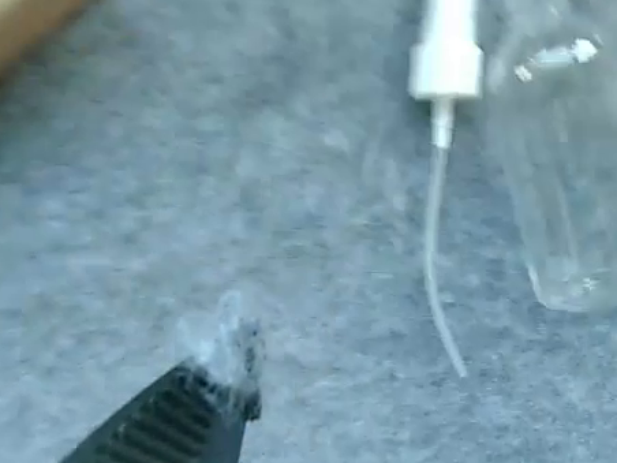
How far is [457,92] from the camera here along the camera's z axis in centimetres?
20.8

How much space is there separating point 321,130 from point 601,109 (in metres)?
0.100

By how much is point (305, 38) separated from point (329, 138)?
3.6cm

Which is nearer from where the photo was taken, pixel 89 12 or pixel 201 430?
pixel 201 430

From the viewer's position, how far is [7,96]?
0.726ft

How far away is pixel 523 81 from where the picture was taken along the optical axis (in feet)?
0.739

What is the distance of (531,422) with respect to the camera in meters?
0.242

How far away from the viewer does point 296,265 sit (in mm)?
231

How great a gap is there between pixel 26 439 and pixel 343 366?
12.8 centimetres

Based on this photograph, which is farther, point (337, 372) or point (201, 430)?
point (337, 372)

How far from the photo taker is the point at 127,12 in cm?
21.9

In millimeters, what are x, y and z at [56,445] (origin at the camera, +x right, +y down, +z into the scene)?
(-100, 85, 238)

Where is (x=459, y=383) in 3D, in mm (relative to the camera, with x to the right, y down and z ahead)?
(58, 59, 239)

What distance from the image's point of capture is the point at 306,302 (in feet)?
0.765

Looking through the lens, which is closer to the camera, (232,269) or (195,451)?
(195,451)

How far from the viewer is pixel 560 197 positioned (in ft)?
0.757

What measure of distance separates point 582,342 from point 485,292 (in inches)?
1.66
